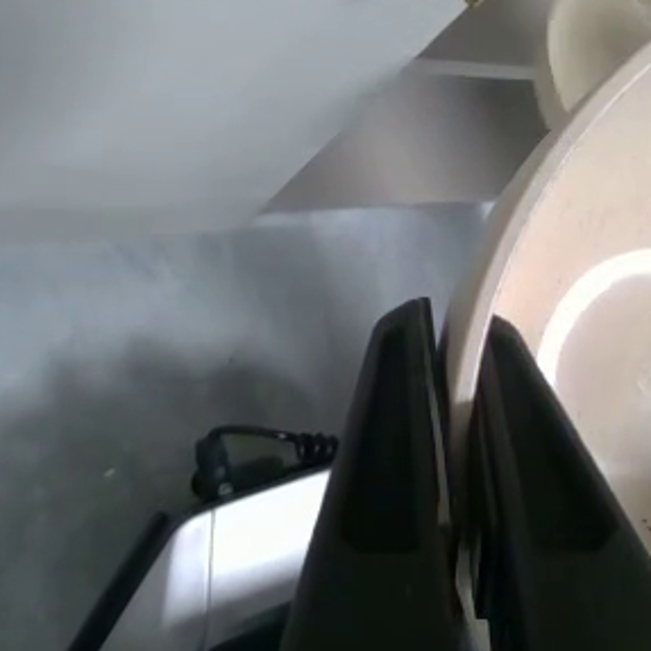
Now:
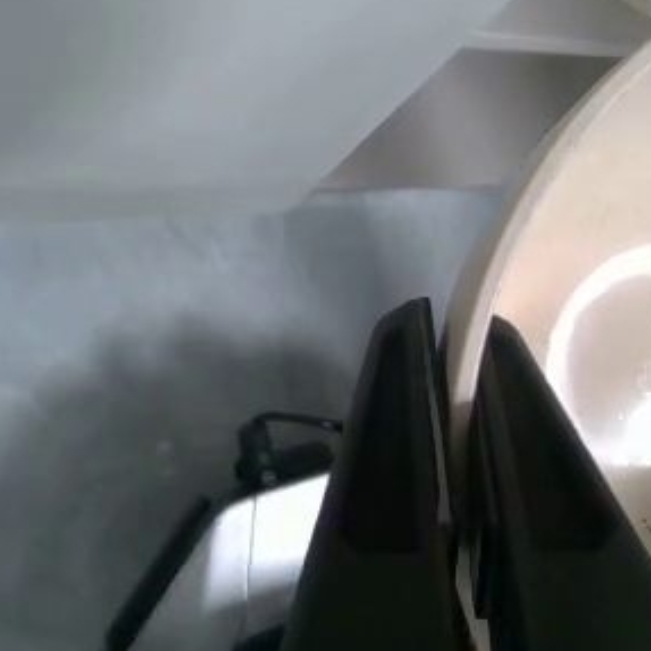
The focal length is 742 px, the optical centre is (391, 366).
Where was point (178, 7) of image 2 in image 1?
[134, 37]
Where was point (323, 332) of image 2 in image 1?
[274, 350]
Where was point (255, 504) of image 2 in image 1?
[213, 517]
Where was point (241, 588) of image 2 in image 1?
[201, 602]
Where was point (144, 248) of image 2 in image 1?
[93, 270]
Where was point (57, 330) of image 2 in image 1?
[6, 353]
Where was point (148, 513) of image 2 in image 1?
[102, 535]
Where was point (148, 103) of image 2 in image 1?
[102, 126]
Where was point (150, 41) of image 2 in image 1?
[106, 68]
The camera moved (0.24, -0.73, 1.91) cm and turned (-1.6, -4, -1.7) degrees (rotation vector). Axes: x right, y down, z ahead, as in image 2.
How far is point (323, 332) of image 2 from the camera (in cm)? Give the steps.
Match in image 1: (274, 350)
Lens distortion: small
With the camera's turn undone = (274, 350) rotated by (1.6, 4, 1.7) degrees = (327, 327)
Parallax in y = 327 - 332 = -5 px, too small to triangulate
Depth by eye: about 80.6 cm
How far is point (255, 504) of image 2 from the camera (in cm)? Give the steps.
Match in image 1: (213, 517)
Lens distortion: small
With the camera's turn undone = (213, 517) rotated by (1.6, 4, 1.7) degrees = (264, 489)
Parallax in y = 489 - 504 = -15 px
Pixels from centre = 489 - 366 = 123 px
Depth = (focal length * move down - pixels from centre * move ahead) / parallax = (742 * (-0.73) - 123 * 1.91) / (-15) = (-541.66 - 234.93) / (-15) = -776.59 / (-15) = 51.8 cm
